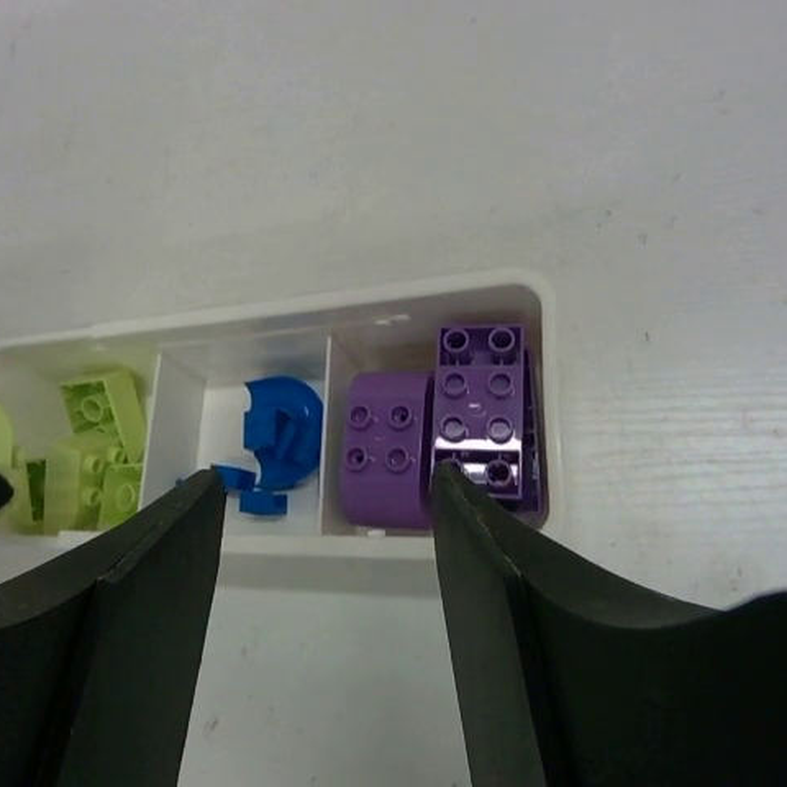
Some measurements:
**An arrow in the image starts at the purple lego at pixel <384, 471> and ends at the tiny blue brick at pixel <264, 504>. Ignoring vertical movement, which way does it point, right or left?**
left

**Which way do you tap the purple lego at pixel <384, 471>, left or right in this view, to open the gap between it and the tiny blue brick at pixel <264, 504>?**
right

